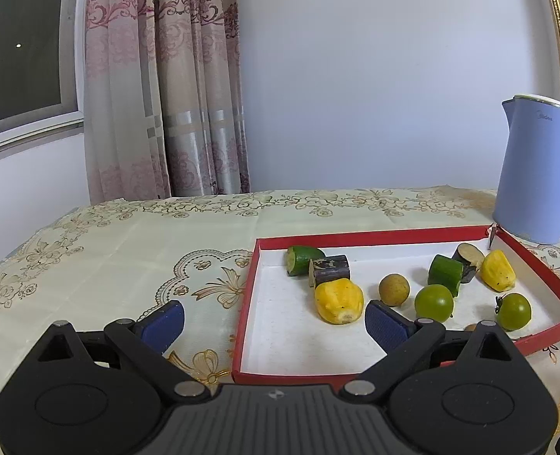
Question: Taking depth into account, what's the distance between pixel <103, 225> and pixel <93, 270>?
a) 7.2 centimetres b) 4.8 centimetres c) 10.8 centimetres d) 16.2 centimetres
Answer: d

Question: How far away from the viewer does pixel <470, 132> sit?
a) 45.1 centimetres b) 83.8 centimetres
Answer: b

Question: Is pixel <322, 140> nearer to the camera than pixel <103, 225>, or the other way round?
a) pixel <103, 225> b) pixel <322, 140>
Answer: a

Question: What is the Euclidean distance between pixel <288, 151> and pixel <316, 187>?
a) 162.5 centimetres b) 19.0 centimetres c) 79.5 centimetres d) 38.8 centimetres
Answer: b

